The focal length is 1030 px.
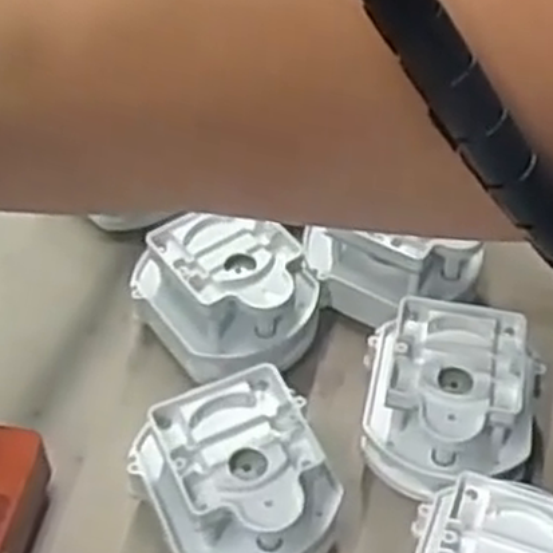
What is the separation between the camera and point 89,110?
20.3cm

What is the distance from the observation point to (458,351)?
13.62 inches

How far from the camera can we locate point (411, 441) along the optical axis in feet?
1.14

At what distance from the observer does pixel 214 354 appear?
376mm

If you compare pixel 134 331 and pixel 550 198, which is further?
pixel 134 331

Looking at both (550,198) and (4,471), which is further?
(4,471)

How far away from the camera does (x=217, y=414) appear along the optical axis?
33.2 cm

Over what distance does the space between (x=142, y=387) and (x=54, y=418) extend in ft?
0.11

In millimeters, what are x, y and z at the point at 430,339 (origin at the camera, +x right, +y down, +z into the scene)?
(53, 22, 351)

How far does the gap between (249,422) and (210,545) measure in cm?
3.9

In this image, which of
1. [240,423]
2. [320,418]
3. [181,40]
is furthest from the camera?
[320,418]

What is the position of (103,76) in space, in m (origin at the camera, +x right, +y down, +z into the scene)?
(-0.034, -0.039, 0.201)

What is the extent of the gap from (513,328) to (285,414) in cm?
8.8

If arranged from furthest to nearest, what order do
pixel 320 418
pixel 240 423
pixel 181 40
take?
pixel 320 418, pixel 240 423, pixel 181 40

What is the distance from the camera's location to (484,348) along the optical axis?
34.7cm

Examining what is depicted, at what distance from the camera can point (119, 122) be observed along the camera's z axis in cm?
20.7

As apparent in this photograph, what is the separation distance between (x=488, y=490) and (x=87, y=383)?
6.39 inches

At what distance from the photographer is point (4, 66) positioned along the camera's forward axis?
0.633 feet

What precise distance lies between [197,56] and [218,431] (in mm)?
151

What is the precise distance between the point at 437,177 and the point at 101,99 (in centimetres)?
8.7

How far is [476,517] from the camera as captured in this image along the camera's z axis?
31.0cm

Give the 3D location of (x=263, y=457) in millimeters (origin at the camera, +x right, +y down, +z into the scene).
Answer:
(-4, 56, 325)
